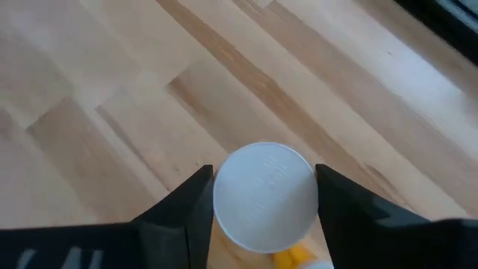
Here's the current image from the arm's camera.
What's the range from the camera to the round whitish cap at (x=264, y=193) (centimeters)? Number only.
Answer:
9.4
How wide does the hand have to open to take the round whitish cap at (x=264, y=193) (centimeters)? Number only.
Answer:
4.1
